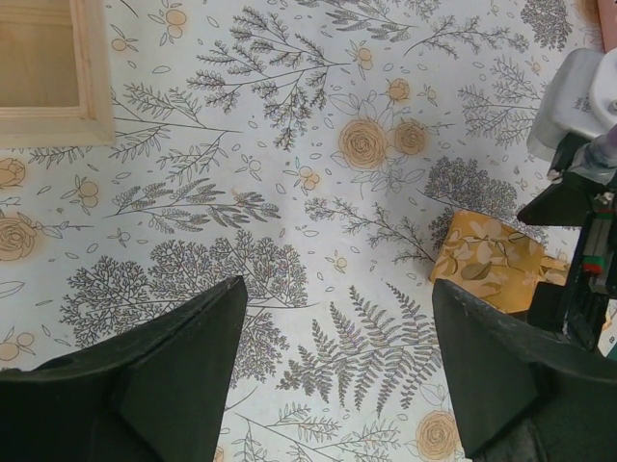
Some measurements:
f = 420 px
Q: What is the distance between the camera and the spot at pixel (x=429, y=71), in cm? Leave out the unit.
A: 33.7
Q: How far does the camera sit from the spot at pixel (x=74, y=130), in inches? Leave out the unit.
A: 9.5
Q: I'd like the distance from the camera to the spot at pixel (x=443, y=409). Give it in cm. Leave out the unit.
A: 32.2
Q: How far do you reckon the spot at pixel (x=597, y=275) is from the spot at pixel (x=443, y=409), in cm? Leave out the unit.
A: 19.7
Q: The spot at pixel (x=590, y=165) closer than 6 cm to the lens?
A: No
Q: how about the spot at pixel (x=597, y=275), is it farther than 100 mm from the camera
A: Yes
